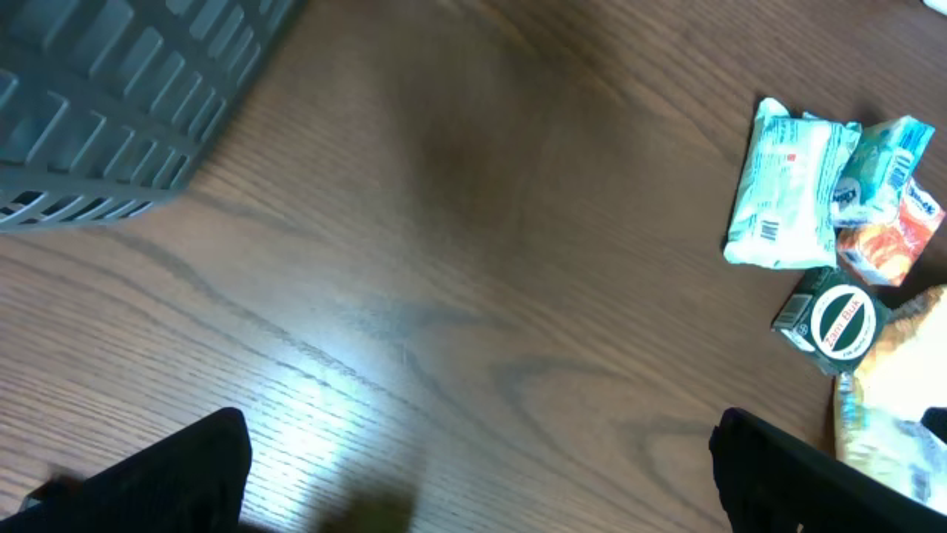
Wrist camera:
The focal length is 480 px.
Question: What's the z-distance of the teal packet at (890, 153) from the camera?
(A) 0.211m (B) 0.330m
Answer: (B) 0.330m

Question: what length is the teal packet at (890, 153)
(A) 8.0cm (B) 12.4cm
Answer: (A) 8.0cm

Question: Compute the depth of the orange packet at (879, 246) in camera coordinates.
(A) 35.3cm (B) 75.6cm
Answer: (A) 35.3cm

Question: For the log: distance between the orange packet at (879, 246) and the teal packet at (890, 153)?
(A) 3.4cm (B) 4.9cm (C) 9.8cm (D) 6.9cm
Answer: (D) 6.9cm

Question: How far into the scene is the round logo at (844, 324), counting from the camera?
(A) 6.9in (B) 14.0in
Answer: (B) 14.0in

